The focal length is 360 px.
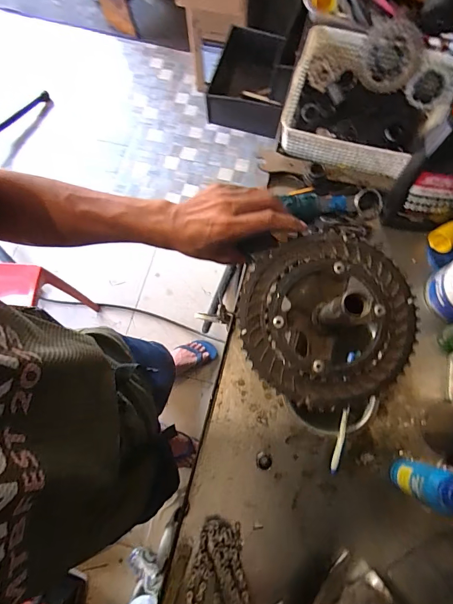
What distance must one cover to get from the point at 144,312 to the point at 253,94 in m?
0.92

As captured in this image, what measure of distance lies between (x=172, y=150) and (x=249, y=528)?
5.425 feet

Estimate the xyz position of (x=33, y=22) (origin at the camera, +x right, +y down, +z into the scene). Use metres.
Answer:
(-1.058, -1.544, 1.996)

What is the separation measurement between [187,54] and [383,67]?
157.6 centimetres

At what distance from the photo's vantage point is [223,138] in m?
1.76

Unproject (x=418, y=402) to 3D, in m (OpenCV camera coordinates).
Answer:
(0.313, 0.163, 0.565)

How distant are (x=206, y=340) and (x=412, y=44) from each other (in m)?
1.11

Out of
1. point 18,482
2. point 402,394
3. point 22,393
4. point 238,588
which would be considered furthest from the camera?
point 402,394

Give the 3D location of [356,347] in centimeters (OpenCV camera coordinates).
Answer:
(14.2, 4.9, 38.1)

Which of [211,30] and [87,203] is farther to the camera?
[211,30]

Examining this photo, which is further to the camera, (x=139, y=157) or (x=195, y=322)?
(x=139, y=157)

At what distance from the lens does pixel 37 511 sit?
18.62 inches

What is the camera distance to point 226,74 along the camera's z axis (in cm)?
123.1

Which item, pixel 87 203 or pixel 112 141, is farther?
pixel 112 141

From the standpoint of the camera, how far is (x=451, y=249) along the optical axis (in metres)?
0.62

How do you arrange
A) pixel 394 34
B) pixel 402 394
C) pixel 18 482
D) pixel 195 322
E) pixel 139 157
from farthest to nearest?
pixel 139 157
pixel 195 322
pixel 394 34
pixel 402 394
pixel 18 482

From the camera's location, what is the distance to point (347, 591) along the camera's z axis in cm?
47.8

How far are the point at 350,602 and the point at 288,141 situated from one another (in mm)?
729

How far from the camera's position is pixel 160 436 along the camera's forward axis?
0.65m

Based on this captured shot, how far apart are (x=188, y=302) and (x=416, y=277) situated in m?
1.01

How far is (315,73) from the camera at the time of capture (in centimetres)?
72.2

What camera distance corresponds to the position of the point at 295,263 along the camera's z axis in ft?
1.31

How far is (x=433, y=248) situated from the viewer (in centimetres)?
62.0
